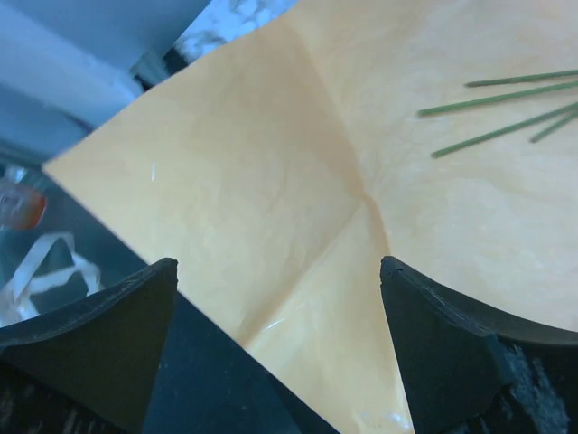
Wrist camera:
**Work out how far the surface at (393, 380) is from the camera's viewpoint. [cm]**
33 centimetres

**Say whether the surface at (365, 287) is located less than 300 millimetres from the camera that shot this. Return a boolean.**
false

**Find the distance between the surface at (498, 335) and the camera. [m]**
0.07 metres

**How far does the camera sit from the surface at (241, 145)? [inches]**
15 inches

